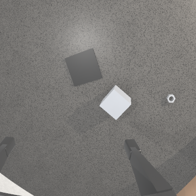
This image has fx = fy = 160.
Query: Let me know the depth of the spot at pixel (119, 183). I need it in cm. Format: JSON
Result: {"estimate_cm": 48.1}
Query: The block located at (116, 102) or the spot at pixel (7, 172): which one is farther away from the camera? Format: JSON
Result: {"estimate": "spot at pixel (7, 172)"}
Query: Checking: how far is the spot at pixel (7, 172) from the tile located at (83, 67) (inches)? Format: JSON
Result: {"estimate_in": 24.2}
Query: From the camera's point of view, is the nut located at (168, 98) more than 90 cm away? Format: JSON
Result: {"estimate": false}
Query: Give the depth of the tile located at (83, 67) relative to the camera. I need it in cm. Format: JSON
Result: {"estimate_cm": 39.3}
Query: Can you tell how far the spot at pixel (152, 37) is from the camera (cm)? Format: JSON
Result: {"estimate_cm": 34.4}
